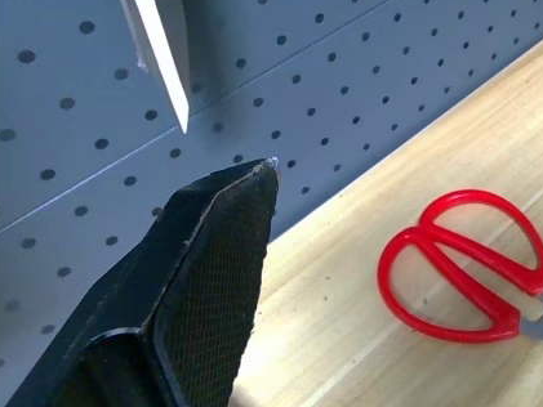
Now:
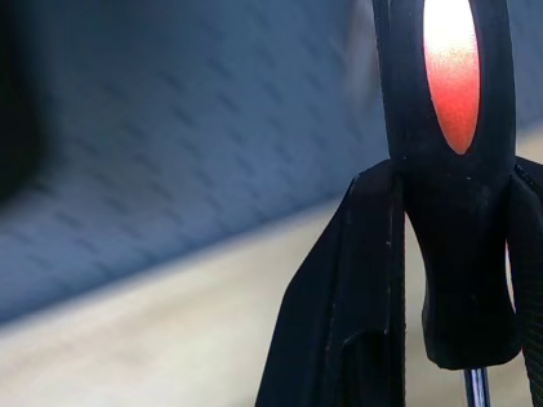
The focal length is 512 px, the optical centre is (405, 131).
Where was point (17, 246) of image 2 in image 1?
out of view
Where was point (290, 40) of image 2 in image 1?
[97, 62]
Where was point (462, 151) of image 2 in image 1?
moved
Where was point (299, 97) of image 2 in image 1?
[148, 127]
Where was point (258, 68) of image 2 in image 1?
[72, 109]
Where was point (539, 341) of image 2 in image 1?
on the gripper
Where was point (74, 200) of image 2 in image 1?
out of view
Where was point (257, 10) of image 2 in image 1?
[29, 37]
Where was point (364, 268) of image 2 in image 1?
on the gripper
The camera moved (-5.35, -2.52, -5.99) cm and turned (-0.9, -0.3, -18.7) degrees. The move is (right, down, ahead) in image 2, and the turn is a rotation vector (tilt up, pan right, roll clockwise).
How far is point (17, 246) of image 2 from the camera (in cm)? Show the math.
In image 1: out of view, so can't triangulate
Depth ≈ 29.0 cm
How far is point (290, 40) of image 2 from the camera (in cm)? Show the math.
In image 1: (97, 62)
Lens distortion: small
With the camera's turn undone = (97, 62) rotated by (0.9, 0.3, 18.7) degrees = (139, -41)
Parallax in x = 139 - 290 = -151 px
Pixels from centre = 139 - 405 = -266 px
Depth = (focal length × move right - pixels from centre × move ahead) / parallax = (512 × (-5.35) - (-266) × (-5.99)) / (-151) = (-2739.2 - 1593.34) / (-151) = -4332.54 / (-151) = 28.7 cm
